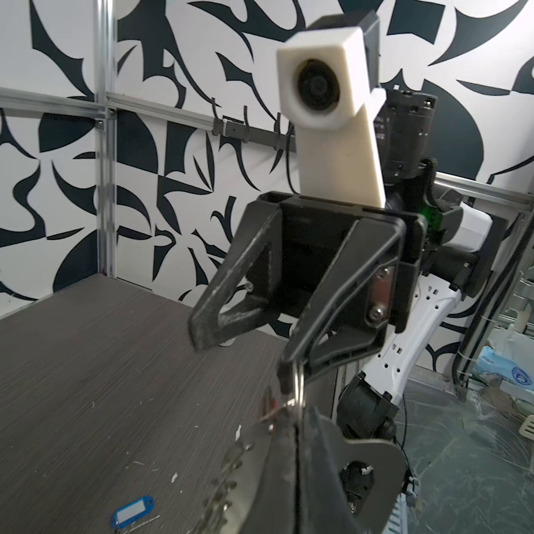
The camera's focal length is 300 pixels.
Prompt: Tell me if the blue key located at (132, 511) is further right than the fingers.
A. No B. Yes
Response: A

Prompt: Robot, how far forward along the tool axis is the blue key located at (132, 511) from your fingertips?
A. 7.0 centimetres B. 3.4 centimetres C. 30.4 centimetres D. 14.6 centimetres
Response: D

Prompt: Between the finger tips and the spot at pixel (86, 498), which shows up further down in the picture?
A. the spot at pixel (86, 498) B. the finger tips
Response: A

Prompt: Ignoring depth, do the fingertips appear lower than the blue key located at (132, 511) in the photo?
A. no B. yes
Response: A

